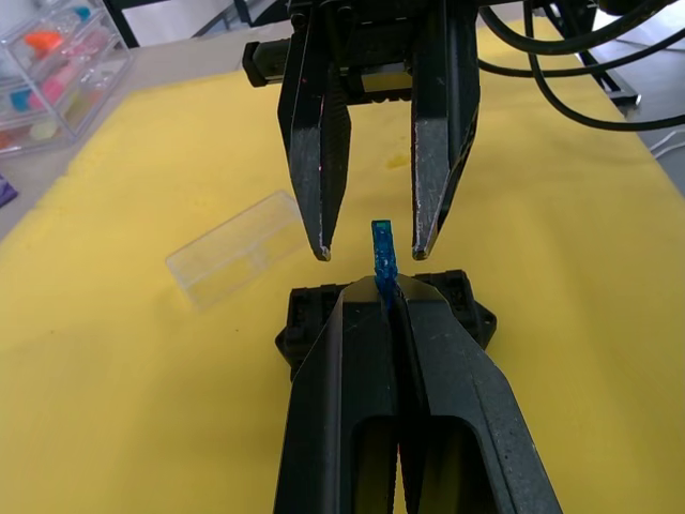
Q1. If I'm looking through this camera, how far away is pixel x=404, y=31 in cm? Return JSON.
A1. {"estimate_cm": 13}

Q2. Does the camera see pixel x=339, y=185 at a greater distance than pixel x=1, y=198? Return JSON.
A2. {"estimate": false}

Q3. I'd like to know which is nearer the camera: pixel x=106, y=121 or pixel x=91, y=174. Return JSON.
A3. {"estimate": "pixel x=91, y=174"}

